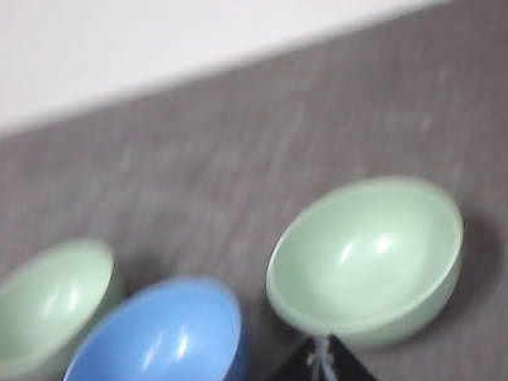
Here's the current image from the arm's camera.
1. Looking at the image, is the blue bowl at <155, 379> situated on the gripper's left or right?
Left
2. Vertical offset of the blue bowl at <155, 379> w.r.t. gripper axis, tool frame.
Down 18.6 centimetres
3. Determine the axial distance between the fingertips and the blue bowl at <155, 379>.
25.6 centimetres
